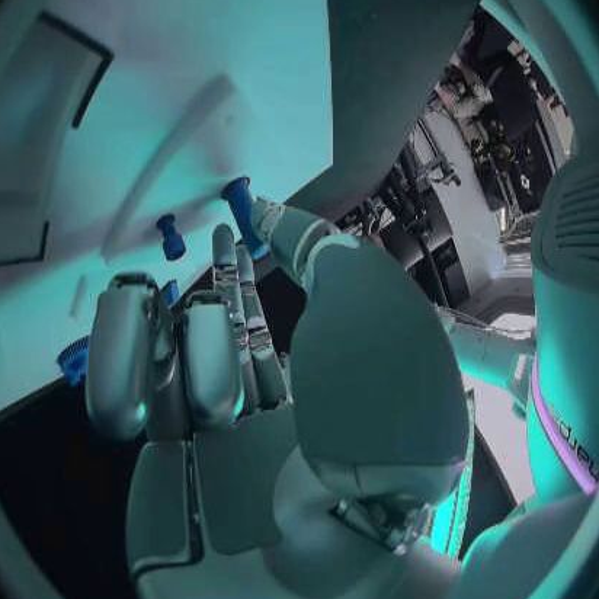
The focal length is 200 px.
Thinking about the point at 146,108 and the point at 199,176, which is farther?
the point at 199,176

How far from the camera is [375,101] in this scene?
5.18 inches

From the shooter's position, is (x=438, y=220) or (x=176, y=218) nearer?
(x=176, y=218)

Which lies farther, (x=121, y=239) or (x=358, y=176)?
(x=358, y=176)

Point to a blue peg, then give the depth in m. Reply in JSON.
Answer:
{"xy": [242, 212], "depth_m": 0.115}

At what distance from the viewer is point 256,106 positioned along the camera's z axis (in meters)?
0.08

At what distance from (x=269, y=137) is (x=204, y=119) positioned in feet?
0.17

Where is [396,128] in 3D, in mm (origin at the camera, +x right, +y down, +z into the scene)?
(132, -183, 206)

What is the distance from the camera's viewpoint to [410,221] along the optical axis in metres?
0.51

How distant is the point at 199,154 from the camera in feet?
0.26

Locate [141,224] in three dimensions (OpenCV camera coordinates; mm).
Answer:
(-89, -34, 85)

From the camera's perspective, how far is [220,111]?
67 millimetres

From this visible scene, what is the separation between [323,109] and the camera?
0.11m

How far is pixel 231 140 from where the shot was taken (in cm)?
8.6

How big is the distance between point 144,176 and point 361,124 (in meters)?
0.19

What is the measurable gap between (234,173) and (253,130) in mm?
27

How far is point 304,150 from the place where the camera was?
0.479 ft

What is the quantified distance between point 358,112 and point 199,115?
0.14m
